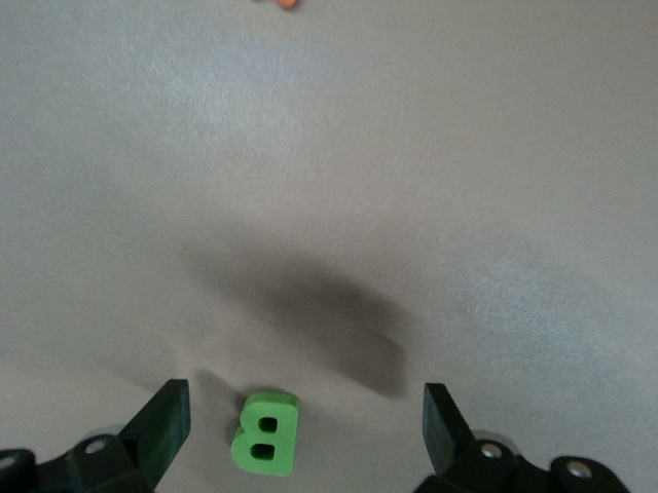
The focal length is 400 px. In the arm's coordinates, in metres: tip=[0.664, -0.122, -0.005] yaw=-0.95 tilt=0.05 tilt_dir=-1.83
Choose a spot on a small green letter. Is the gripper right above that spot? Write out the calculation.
Small green letter: pixel (265, 435)
Going straight down, the gripper lands at: (307, 401)
Offset right in the image ≈ -0.016 m
Offset up in the image ≈ -0.009 m
Image right, in the arm's axes = (cos(yaw), sin(yaw)) = (cos(-0.95), sin(-0.95)) = (0.582, -0.813)
Image up, in the arm's axes = (-sin(yaw), cos(yaw)) = (0.813, 0.582)
Move = offset right × image right + offset up × image up = -0.016 × (0.582, -0.813) + (-0.009) × (0.813, 0.582) = (-0.017, 0.008) m
Target = tip + move = (0.664, -0.122) + (-0.017, 0.008) = (0.647, -0.114) m
Length of the move = √((-0.017)² + 0.008²) = 0.019 m
Lined up (within 0.02 m)? 0.019 < 0.02, so yes
